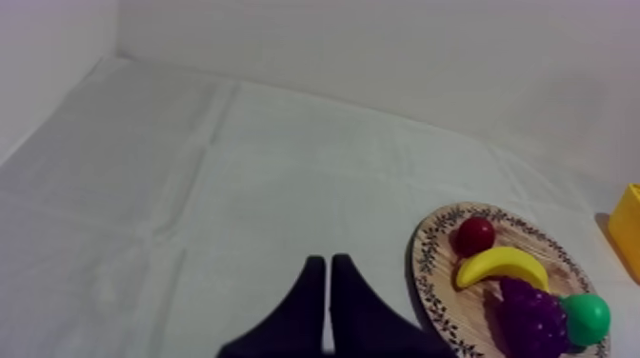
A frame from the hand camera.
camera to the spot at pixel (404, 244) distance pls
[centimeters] The spot at pixel (404, 244) sits 42.4 cm from the camera.
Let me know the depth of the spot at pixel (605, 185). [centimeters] From the viewpoint of this photo, the spot at pixel (605, 185) is 79.3 cm away.
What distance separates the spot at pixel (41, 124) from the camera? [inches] Relative to the camera, the spot at pixel (41, 124) sits at a depth of 16.3 in.
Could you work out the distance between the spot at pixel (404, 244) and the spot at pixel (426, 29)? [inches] The spot at pixel (404, 244) and the spot at pixel (426, 29) sit about 16.5 in from each other.
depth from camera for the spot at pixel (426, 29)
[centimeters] The spot at pixel (426, 29) has a depth from the camera of 62.1 cm.
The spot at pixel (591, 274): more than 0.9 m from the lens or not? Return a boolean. false
